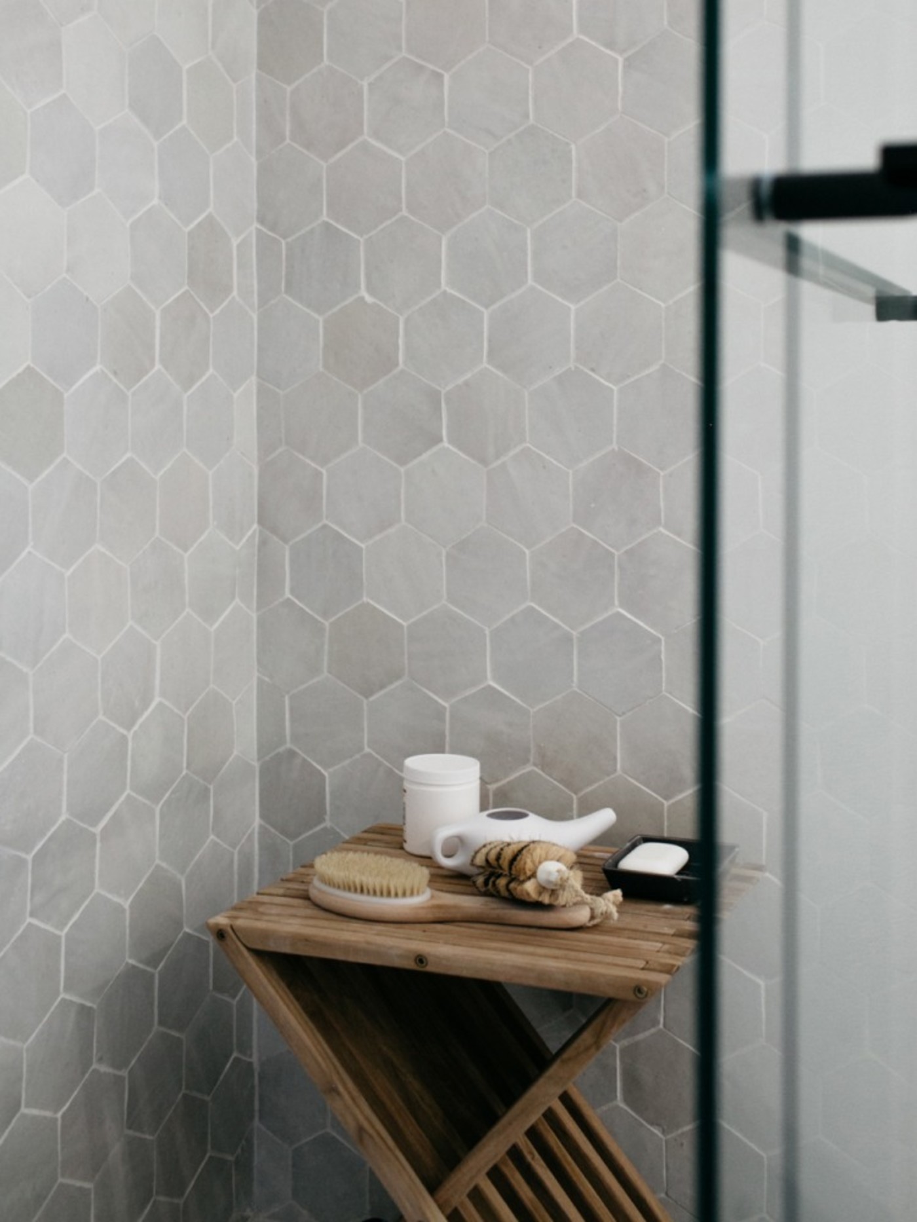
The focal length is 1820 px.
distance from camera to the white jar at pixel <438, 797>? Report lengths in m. 1.69 m
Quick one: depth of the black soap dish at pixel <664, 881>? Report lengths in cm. 161 cm
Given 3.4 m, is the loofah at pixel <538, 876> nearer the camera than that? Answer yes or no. yes
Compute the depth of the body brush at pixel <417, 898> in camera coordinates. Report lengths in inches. 61 in
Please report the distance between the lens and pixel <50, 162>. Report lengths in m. 1.58 m
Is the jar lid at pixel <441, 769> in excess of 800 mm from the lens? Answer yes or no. yes
